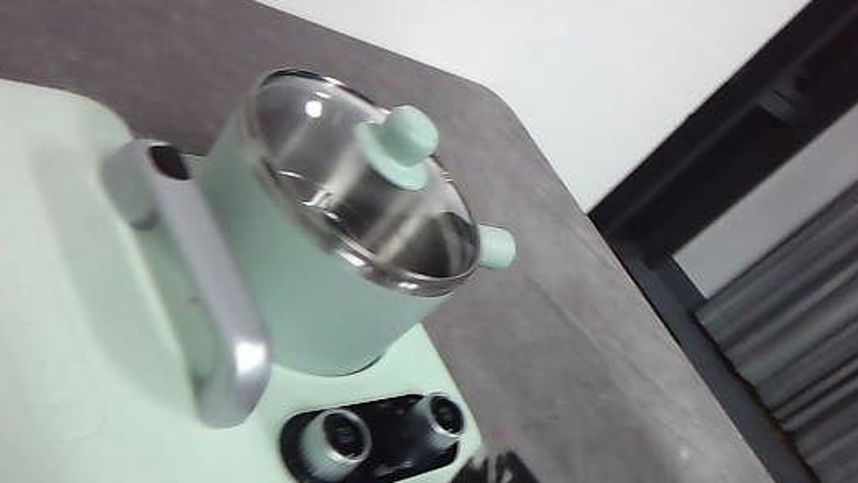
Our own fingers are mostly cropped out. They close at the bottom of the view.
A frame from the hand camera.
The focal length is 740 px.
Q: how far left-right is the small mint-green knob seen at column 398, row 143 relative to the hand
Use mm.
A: left 51 mm
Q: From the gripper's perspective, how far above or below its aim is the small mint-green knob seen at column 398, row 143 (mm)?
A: up 10 mm
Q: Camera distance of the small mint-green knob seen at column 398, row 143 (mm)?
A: 399 mm
